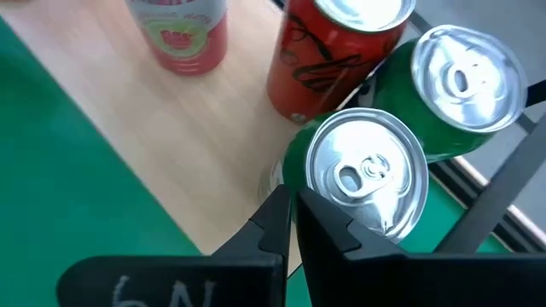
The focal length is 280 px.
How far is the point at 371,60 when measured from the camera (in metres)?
0.143

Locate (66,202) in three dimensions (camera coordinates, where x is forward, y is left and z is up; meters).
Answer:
(0.245, 0.182, -0.046)

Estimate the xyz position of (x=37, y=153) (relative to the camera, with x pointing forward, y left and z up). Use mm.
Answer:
(251, 214, -3)

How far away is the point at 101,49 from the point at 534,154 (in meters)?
0.295

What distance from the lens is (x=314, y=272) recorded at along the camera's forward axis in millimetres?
81

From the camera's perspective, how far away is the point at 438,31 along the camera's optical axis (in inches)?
5.06

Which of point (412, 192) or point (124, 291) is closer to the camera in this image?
point (124, 291)

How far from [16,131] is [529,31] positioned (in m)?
1.943

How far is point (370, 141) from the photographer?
118 mm

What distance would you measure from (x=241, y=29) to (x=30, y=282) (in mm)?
284

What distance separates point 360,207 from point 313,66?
8.3 centimetres

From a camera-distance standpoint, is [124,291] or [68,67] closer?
[124,291]

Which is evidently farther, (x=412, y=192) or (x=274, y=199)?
(x=412, y=192)

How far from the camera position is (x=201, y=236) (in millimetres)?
214

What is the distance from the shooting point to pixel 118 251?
0.242 metres

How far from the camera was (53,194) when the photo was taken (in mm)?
245

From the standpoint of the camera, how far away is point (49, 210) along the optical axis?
0.242m
